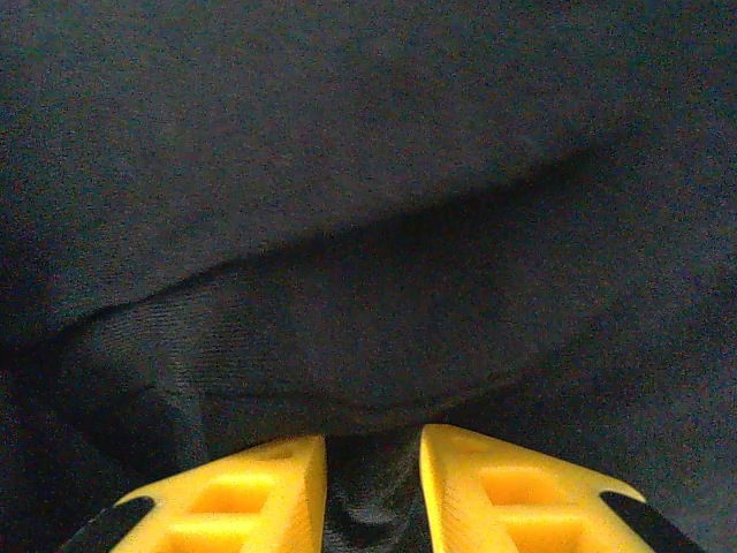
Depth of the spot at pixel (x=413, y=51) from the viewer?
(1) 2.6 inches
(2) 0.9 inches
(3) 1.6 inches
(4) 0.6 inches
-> (1)
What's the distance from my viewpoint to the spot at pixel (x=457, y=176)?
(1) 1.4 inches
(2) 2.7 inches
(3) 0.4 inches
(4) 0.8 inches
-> (2)
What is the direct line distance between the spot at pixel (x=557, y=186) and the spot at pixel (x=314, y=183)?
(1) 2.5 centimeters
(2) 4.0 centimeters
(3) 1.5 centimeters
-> (2)
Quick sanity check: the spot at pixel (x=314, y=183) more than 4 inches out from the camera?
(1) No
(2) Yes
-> (1)
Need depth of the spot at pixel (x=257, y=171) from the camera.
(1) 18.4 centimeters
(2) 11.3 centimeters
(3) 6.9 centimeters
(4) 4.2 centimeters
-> (3)
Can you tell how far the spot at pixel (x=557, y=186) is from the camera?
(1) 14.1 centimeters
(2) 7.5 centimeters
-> (2)
